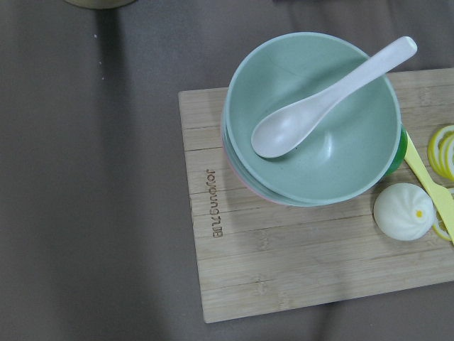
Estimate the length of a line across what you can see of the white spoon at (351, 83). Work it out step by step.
Actual size ≈ 14.8 cm
Endpoints: (254, 149), (414, 42)
Apparent size = √((414 - 254)² + (149 - 42)²) = 192 px
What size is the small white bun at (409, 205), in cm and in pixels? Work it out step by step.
Actual size ≈ 5.9 cm
Endpoints: (383, 232), (424, 191)
Apparent size = √((424 - 383)² + (232 - 191)²) = 58 px
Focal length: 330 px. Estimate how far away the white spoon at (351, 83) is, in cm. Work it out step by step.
Distance = focal length · actual size / apparent size = 330 · 14.8 / 192 = 25.4 cm
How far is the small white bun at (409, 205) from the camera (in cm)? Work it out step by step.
Distance = focal length · actual size / apparent size = 330 · 5.9 / 58 = 33.6 cm
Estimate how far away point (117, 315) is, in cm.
32.8
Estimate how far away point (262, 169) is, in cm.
27.7
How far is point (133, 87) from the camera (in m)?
0.350
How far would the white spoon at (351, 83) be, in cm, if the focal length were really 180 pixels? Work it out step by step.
Distance = focal length · actual size / apparent size = 180 · 14.8 / 192 = 13.9 cm
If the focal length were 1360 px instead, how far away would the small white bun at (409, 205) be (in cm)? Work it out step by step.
Distance = focal length · actual size / apparent size = 1360 · 5.9 / 58 = 138.3 cm
